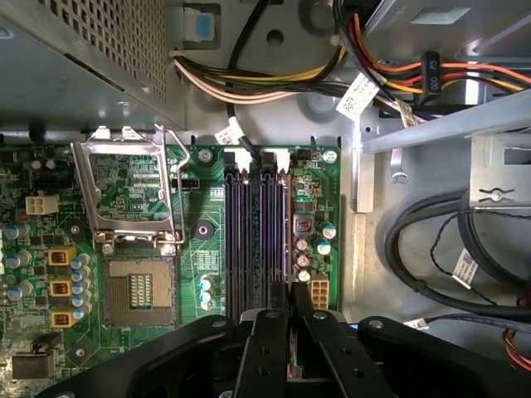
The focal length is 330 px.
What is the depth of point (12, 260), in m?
0.18
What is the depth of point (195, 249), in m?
0.19
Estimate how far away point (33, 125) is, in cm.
17.9
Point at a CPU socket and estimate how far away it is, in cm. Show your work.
Position in the image: (137, 294)
Opposite edges: (104, 292), (174, 292)
Size in pixels = 174 − 104 = 70 px
True size ≈ 4.1 cm
Distance from the camera = focal length × true size ÷ size in pixels = 330 × 4.1 ÷ 70 = 19.3 cm
